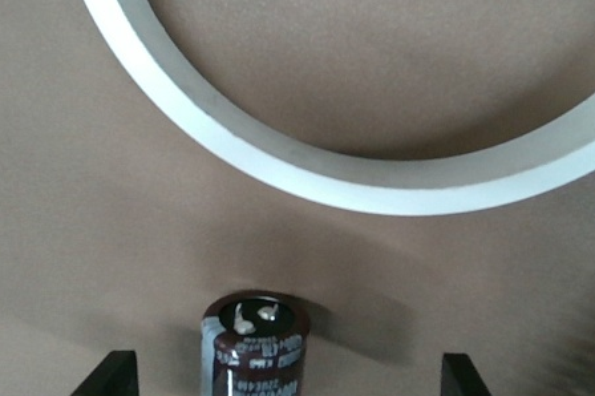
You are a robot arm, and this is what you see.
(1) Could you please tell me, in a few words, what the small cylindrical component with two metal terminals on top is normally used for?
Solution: Storing electrical charge in circuits
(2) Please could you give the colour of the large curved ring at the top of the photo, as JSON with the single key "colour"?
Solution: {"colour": "white"}
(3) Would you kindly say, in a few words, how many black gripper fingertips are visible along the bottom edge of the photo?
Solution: Two gripper fingertips
(4) The dark brown electrolytic capacitor at x=253, y=384 is how far from the camera in cm? Answer in JSON.
Solution: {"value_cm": 13.7}
